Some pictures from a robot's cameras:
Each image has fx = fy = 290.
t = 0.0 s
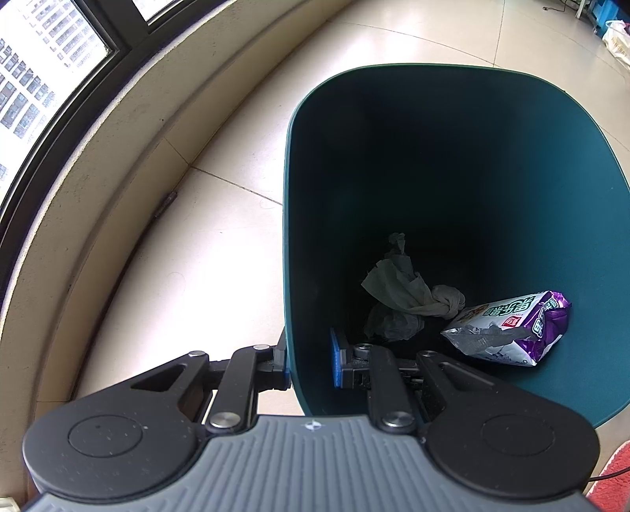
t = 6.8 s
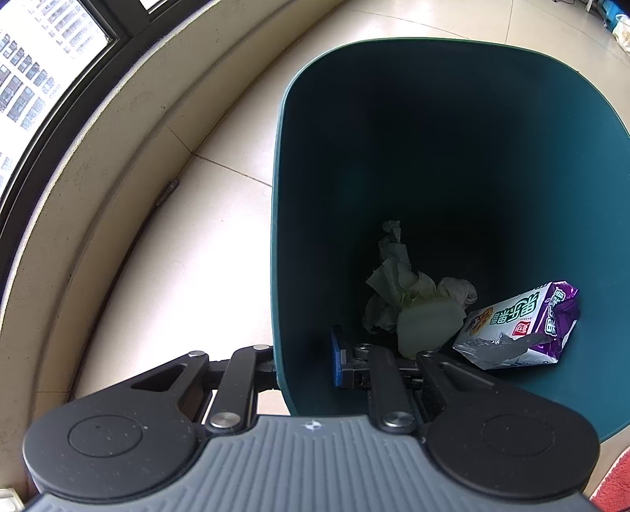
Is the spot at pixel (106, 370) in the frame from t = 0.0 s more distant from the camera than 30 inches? no
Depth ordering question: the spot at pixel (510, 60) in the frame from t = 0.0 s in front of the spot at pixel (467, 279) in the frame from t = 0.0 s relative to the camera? no
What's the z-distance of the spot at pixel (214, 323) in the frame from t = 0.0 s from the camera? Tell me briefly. The spot at pixel (214, 323) in the frame from t = 0.0 s sits about 16.3 inches away.
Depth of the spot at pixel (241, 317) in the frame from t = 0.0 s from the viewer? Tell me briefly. Its depth is about 16.2 inches.
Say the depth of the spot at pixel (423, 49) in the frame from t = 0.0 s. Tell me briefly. Roughly 22.8 inches from the viewpoint.
